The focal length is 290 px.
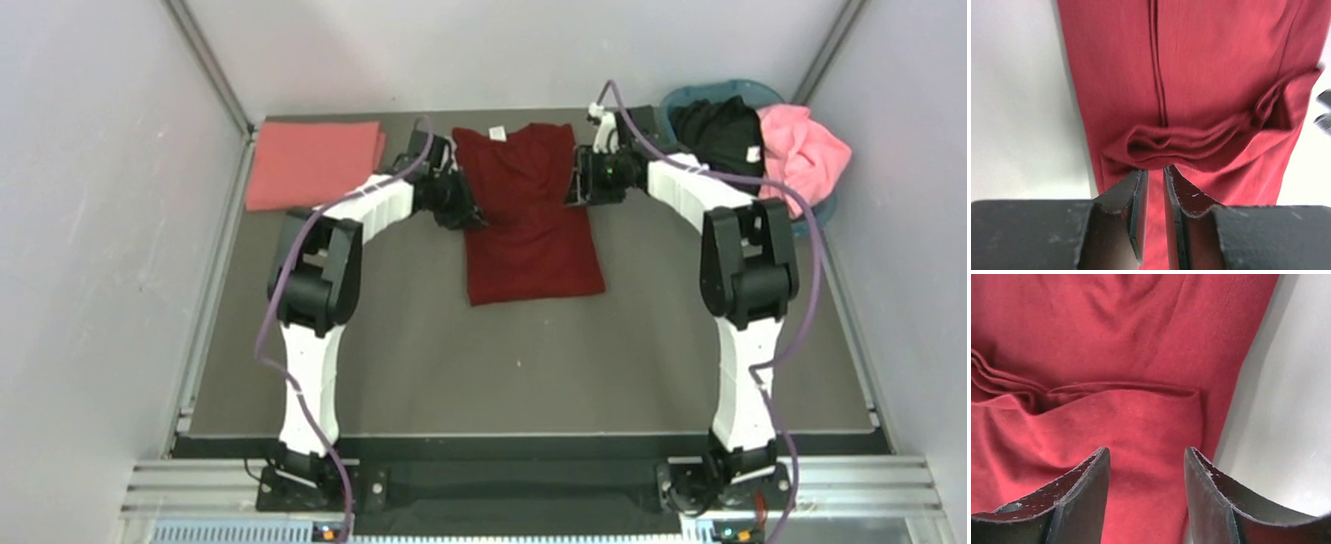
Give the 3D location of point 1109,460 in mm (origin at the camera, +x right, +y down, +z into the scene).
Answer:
(-20, 25, 136)

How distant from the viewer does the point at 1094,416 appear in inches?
7.16

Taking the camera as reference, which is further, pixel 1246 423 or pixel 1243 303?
pixel 1246 423

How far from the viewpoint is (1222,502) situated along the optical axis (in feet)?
0.265

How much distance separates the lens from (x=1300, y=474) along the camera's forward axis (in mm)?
161

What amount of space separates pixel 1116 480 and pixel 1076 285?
131 millimetres

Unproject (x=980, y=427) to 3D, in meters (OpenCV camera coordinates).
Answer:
(-0.149, 0.016, 0.249)

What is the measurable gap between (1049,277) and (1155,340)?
92mm

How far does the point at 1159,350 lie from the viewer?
0.174 meters

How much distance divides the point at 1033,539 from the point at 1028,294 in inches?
8.13

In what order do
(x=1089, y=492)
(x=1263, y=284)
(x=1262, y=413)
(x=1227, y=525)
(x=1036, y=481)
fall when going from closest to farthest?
(x=1227, y=525) → (x=1089, y=492) → (x=1263, y=284) → (x=1262, y=413) → (x=1036, y=481)

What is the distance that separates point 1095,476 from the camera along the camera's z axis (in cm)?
10.5

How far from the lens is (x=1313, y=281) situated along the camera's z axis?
0.475 ft

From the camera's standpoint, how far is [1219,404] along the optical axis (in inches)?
6.37

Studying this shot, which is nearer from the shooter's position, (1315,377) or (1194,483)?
(1194,483)

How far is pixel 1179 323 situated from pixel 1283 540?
14.0cm

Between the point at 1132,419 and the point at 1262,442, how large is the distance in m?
0.079

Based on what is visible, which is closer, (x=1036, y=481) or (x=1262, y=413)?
(x=1262, y=413)

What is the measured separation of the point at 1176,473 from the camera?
173 millimetres

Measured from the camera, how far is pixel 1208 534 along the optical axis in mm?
85

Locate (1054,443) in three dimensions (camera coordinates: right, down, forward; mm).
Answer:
(-65, 24, 193)

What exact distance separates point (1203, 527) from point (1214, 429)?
8.1 centimetres

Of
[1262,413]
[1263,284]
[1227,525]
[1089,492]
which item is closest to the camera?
[1227,525]
